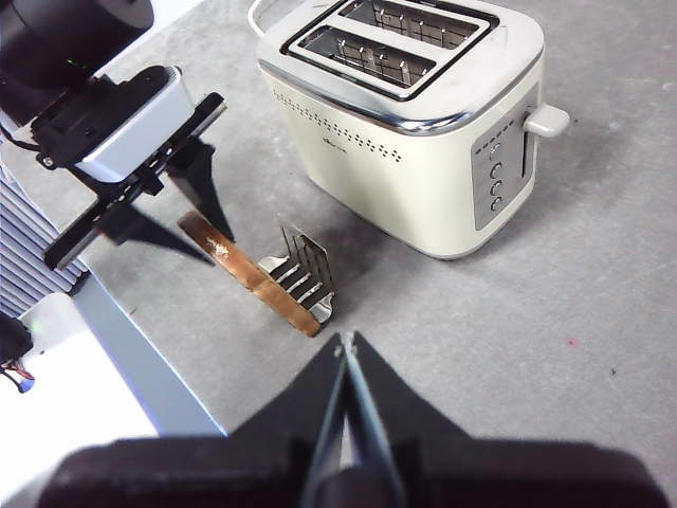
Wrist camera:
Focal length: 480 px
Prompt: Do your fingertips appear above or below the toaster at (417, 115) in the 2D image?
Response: Below.

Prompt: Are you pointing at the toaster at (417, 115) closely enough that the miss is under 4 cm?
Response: nope

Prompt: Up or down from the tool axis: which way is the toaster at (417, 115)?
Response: Up.

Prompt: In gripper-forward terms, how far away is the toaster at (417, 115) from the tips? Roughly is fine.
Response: Roughly 0.25 m.

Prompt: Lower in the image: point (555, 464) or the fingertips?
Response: Point (555, 464).

